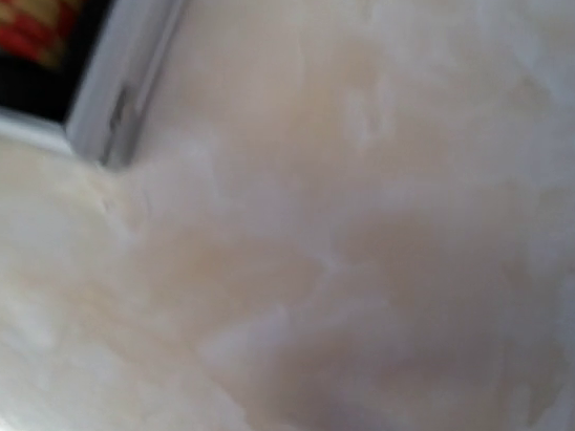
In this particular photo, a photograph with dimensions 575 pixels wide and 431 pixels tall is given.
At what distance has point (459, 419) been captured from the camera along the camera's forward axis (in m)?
0.13

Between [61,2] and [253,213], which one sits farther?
[253,213]

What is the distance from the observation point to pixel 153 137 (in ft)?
0.44

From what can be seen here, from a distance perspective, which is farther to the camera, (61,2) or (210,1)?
(210,1)

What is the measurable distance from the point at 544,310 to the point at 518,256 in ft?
0.05

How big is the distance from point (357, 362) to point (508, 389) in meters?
0.04

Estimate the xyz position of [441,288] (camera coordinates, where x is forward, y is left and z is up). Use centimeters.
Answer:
(13.2, -3.9, -1.8)

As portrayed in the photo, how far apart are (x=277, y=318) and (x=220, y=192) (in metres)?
0.03

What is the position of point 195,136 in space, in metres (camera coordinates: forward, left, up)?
(0.133, 0.023, 0.020)

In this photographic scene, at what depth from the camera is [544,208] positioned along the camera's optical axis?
134 mm

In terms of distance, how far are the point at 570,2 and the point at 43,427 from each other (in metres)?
0.19

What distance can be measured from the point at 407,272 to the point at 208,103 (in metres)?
0.07

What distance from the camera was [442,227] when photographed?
0.13 metres

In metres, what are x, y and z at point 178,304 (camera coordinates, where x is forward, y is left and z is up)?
(0.131, 0.027, -0.022)

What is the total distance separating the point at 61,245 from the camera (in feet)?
0.43

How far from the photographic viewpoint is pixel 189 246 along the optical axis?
132 millimetres

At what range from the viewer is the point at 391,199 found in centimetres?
13.3

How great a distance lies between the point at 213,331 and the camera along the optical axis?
0.428ft

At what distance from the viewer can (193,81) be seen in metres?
0.13

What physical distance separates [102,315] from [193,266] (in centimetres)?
2.7
